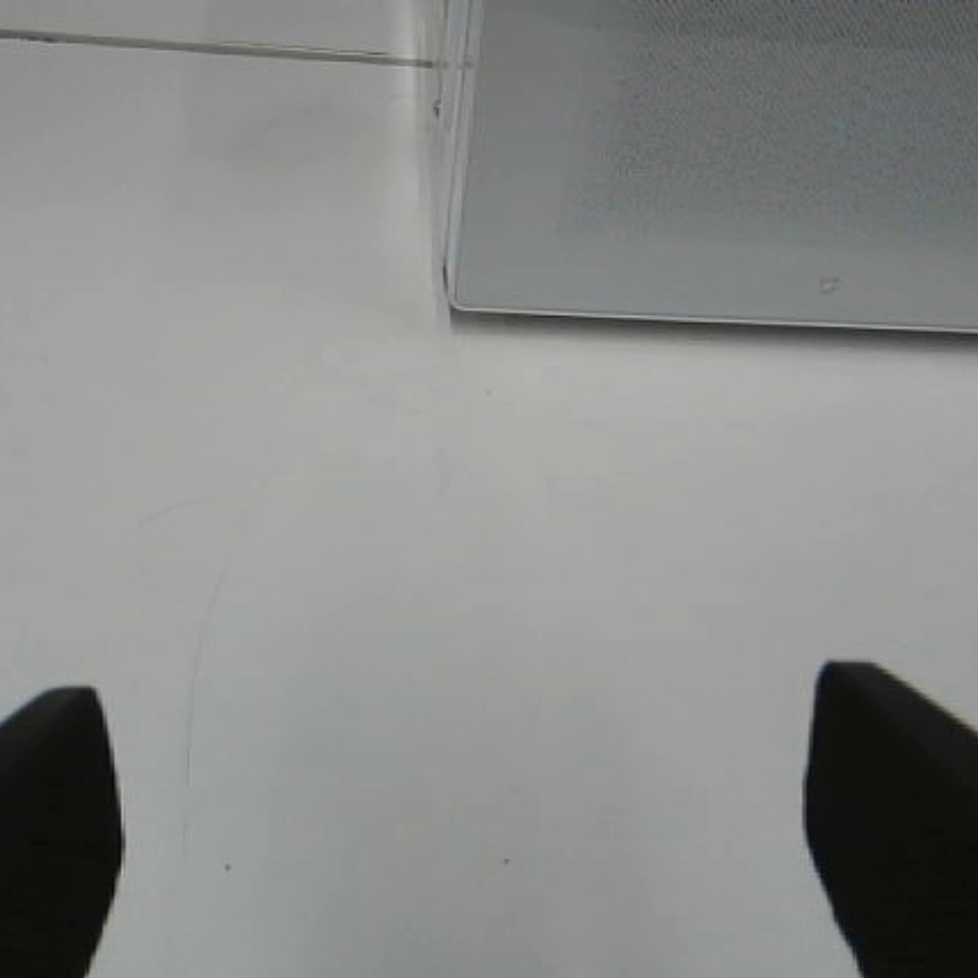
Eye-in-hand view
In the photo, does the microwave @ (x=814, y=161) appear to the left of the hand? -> no
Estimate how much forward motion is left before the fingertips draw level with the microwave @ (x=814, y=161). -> ~0.38 meters
